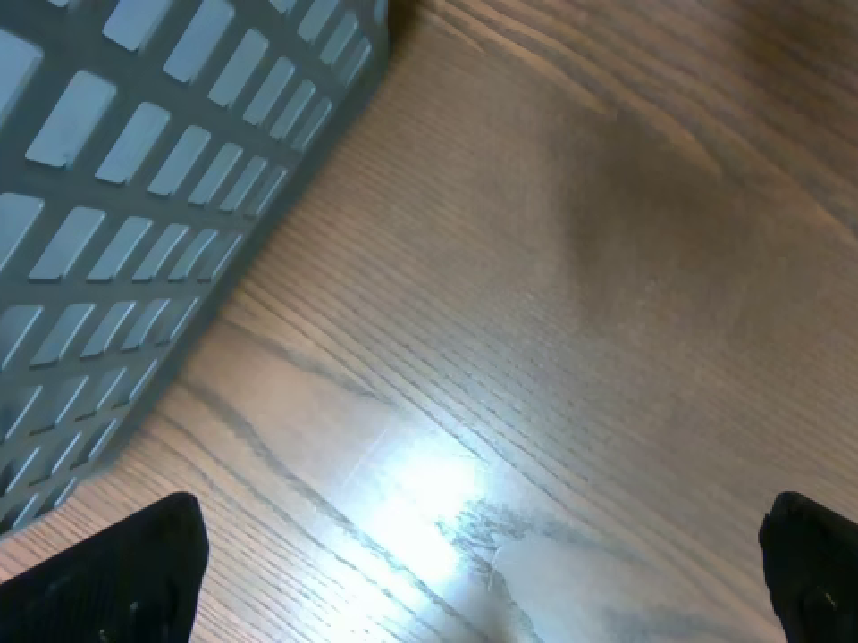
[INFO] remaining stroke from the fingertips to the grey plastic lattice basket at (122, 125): 98 millimetres
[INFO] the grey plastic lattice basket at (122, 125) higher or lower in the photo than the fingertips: higher
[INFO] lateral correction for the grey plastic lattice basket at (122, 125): left
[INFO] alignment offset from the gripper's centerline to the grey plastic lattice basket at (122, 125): left: 99 millimetres, up: 51 millimetres
